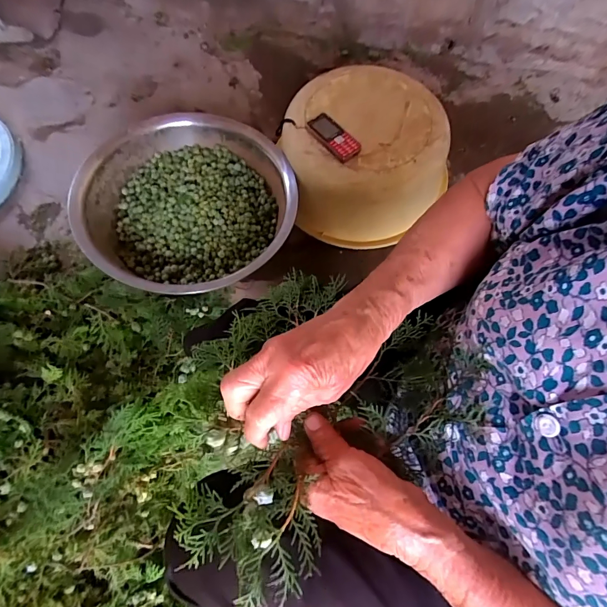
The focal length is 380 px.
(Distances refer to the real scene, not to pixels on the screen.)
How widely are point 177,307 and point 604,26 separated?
1216mm

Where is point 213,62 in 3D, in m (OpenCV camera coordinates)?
(-0.273, -0.727, 1.136)

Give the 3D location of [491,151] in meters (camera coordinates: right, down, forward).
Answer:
(0.506, -0.408, 1.009)

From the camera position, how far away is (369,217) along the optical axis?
0.834 meters

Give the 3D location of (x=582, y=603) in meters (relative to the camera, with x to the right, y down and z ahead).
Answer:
(0.154, 0.166, 0.207)

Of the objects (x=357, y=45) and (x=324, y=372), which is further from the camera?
(x=357, y=45)

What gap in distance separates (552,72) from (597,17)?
13.1cm

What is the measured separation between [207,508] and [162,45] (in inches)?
53.67

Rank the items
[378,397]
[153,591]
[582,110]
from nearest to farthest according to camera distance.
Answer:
[378,397]
[153,591]
[582,110]

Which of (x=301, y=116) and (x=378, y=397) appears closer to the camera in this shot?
(x=378, y=397)

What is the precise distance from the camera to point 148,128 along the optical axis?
87.6cm

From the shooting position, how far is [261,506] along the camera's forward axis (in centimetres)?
25.9

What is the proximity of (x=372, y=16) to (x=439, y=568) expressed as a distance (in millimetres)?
1233

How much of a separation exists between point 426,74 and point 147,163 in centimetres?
79.4

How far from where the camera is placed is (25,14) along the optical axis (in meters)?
1.212

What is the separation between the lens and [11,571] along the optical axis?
0.542m

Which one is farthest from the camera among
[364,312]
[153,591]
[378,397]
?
[153,591]

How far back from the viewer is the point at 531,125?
1.005 metres

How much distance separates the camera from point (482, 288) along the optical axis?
0.986ft

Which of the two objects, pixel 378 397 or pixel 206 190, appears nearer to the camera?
pixel 378 397

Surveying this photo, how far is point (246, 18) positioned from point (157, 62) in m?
0.307

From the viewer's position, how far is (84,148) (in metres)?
1.081

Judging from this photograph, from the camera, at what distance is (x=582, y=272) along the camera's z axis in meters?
0.223
